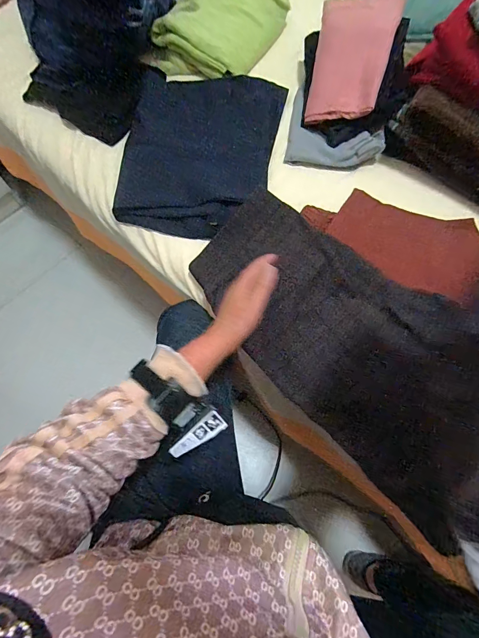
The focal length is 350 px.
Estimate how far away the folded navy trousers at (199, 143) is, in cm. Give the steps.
Endpoints: (225, 77), (188, 239)
Actual span ≈ 28.0 cm
Span in the image = √((225 - 188)² + (239 - 77)²) = 166 px
Distance from the camera = focal length × actual span / span in the image = 350 × 28.0 / 166 = 59.0 cm
